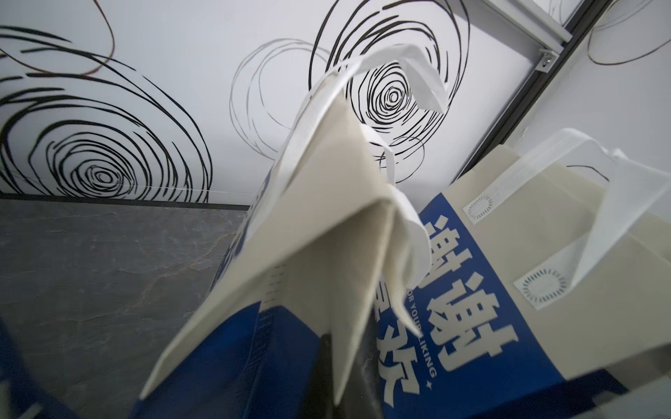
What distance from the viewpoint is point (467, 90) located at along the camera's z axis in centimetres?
49.4

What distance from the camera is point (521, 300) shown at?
0.178 metres

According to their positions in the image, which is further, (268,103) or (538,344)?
(268,103)

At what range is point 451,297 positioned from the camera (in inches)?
8.87

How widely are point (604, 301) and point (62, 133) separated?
585 mm

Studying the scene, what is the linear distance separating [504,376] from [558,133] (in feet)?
0.657

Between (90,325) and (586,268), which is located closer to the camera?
(586,268)

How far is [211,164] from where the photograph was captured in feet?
1.352

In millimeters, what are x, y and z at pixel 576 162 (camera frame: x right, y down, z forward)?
(477, -91, 459)

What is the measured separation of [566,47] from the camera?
45.4 centimetres

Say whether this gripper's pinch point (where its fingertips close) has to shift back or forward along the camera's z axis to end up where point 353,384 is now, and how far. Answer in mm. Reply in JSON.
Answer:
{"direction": "back", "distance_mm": 30}

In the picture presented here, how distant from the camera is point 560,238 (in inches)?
6.92

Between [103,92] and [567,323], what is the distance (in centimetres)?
53.0

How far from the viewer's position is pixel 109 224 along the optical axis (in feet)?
1.071

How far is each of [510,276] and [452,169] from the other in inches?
19.46

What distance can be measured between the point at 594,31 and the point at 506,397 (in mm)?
643

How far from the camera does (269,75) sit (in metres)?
0.361

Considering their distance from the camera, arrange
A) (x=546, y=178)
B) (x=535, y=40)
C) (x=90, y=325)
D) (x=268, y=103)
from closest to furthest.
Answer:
1. (x=546, y=178)
2. (x=90, y=325)
3. (x=268, y=103)
4. (x=535, y=40)

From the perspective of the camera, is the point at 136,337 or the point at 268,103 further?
the point at 268,103

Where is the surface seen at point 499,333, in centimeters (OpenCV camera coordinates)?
(12.7, 8.7, 17.8)

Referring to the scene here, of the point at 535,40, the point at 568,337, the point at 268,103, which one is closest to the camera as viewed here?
the point at 568,337

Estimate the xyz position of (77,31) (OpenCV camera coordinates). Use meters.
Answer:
(-0.296, -0.196, 0.271)

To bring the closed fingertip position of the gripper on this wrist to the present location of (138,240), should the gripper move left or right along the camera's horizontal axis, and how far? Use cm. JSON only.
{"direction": "left", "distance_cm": 26.8}

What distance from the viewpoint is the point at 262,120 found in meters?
0.399

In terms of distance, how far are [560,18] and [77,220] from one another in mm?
868

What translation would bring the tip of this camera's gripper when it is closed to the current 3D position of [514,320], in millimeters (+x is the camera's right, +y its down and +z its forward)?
(135, 26, 80)

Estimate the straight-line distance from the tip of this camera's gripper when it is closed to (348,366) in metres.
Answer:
0.025
